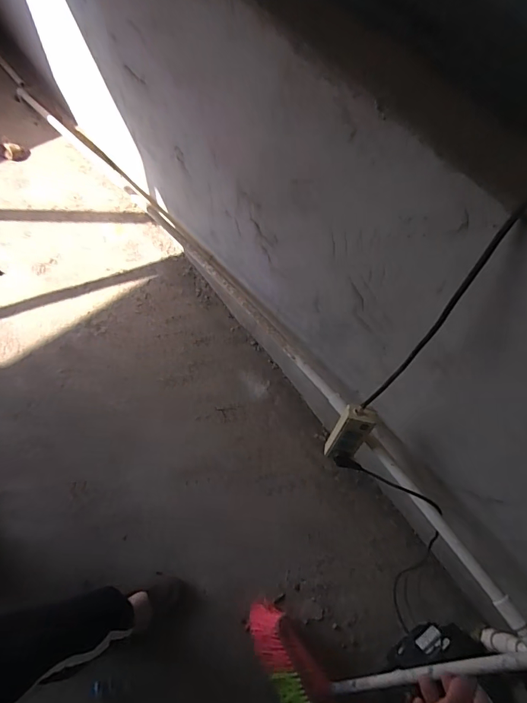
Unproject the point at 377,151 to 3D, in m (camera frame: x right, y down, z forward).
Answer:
(0.154, -0.269, 0.587)

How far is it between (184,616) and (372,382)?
693mm

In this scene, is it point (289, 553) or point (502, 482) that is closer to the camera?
point (502, 482)

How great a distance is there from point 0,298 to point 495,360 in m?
1.415

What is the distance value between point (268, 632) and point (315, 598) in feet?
0.464

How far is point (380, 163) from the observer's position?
0.598 meters

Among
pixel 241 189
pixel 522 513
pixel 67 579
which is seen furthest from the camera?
pixel 67 579

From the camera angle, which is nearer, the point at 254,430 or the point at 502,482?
the point at 502,482

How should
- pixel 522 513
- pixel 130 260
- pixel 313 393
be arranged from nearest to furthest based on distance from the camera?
pixel 522 513, pixel 313 393, pixel 130 260

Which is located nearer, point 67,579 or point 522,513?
point 522,513

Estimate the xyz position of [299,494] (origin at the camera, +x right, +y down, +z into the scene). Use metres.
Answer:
(0.095, 0.380, 1.155)

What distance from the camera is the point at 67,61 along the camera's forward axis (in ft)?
5.066

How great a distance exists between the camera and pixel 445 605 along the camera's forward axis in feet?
3.317

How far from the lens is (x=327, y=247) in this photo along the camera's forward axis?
32.46 inches

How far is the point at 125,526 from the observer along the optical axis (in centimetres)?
111.6

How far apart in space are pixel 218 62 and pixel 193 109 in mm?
172

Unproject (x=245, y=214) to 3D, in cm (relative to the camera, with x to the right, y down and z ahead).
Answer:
(-3.9, -30.5, 96.8)

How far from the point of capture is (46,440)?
121.4 centimetres

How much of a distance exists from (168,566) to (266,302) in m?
0.696

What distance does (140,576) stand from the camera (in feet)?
3.459

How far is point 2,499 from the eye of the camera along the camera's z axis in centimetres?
113.3

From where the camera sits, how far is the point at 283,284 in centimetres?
100.6

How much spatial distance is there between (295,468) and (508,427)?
616mm
